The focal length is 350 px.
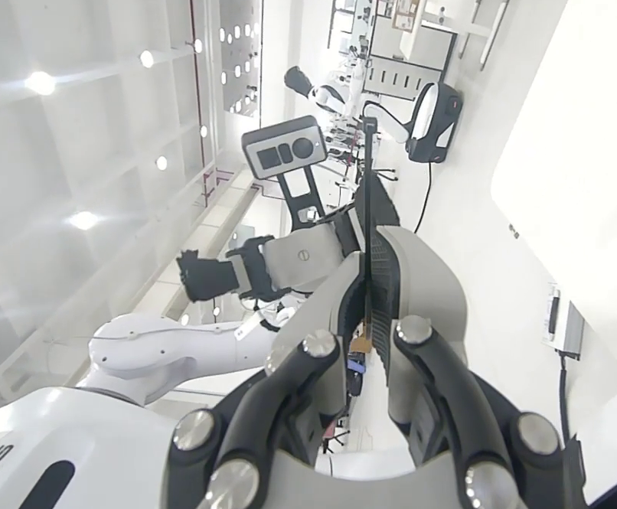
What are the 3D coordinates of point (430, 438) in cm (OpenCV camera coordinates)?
(2.9, 4.3, 7.6)

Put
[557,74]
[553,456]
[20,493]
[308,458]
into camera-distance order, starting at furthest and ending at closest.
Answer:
[557,74] → [20,493] → [308,458] → [553,456]

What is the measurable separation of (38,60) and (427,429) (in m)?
6.13

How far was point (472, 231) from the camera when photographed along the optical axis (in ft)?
6.96

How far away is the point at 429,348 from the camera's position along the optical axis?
79mm

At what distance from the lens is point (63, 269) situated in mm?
5458

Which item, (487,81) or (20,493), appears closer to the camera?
(20,493)

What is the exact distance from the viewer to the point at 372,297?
0.376 ft

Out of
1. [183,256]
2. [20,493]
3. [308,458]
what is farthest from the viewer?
[20,493]

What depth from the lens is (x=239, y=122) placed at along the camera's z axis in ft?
26.45

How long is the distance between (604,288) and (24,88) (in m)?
5.97

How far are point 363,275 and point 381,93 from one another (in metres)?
3.68

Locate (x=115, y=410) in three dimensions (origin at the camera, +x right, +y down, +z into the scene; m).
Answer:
(-0.215, 0.180, 0.445)

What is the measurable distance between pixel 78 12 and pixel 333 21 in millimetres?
4145

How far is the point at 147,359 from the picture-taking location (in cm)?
55.8

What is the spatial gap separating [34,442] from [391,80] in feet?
11.81

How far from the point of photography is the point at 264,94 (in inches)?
304.12

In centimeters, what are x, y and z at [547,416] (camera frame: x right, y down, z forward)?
(95.2, 64.7, 121.4)

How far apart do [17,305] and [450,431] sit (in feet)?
19.98

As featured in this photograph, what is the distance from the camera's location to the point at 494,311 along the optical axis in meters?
1.72

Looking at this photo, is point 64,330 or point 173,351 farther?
point 64,330

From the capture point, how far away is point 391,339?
0.09 m

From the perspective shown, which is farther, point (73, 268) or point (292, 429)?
point (73, 268)
